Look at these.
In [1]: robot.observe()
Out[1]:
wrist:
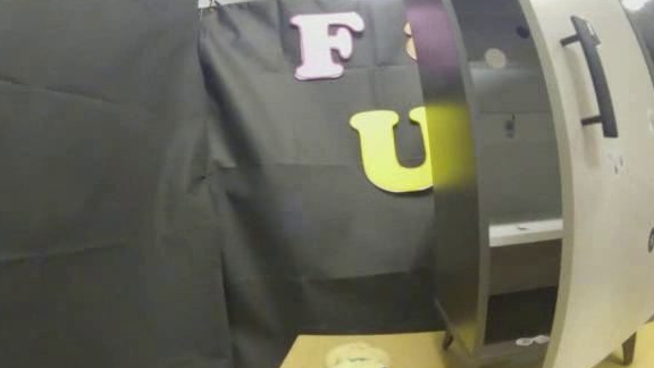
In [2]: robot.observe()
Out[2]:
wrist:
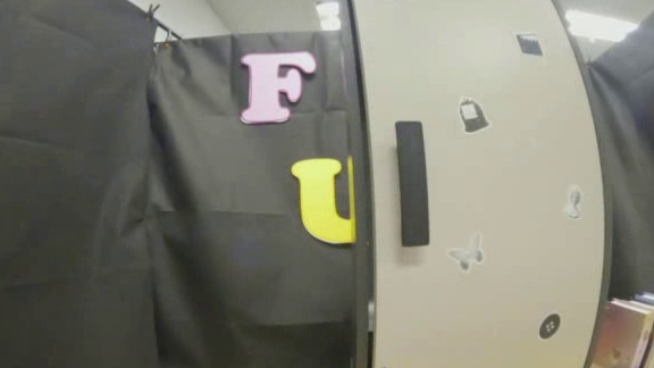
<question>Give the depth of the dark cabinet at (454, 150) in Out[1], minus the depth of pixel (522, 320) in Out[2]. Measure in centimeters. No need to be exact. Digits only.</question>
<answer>24</answer>
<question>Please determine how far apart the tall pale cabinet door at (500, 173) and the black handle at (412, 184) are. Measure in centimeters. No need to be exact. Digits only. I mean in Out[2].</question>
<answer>12</answer>
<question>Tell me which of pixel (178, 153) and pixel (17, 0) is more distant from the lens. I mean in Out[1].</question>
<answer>pixel (178, 153)</answer>
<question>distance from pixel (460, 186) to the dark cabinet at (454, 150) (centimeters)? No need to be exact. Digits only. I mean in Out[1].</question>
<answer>7</answer>
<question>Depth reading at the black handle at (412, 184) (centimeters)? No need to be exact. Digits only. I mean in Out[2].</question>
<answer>38</answer>
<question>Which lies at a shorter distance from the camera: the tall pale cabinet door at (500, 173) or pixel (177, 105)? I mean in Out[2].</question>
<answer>tall pale cabinet door at (500, 173)</answer>
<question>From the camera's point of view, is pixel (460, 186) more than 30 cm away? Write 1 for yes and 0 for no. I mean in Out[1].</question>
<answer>1</answer>
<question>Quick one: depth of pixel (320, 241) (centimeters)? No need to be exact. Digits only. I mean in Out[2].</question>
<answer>112</answer>
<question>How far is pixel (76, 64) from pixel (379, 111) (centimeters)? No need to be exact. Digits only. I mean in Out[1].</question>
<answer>92</answer>
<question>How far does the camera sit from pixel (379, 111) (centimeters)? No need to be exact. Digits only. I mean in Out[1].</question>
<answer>119</answer>
